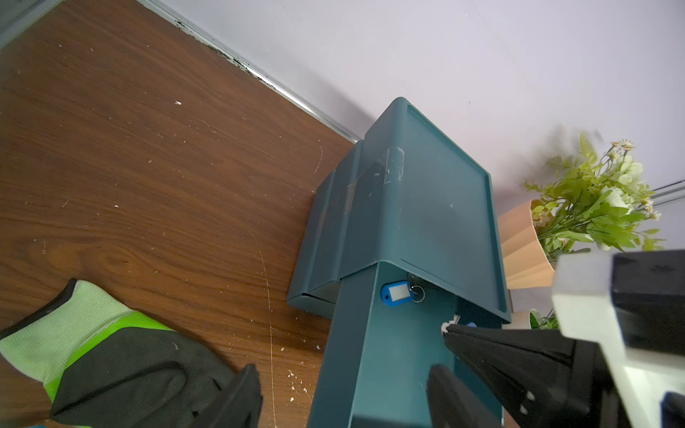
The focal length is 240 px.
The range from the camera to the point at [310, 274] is 31.1 centimeters.
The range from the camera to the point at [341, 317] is 21.2 centimeters.
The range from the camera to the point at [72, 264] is 25.4 centimeters.
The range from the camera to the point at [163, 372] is 25.7 centimeters.
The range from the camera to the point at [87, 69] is 32.1 centimeters.
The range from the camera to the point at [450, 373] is 8.6 centimeters.
